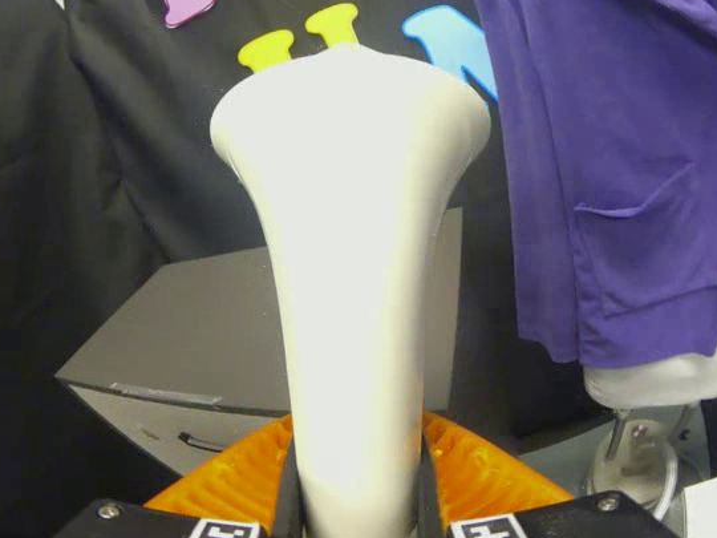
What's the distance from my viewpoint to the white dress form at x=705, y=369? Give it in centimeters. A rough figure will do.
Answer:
38 centimeters
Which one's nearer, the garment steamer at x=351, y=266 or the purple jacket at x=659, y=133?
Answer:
the garment steamer
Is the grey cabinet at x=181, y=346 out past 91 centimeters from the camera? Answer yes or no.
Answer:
no
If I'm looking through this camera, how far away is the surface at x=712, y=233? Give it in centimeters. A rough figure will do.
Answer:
32 centimeters
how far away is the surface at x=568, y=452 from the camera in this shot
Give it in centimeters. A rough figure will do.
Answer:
104 centimeters
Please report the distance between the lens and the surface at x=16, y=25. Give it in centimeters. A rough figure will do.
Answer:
72 centimeters
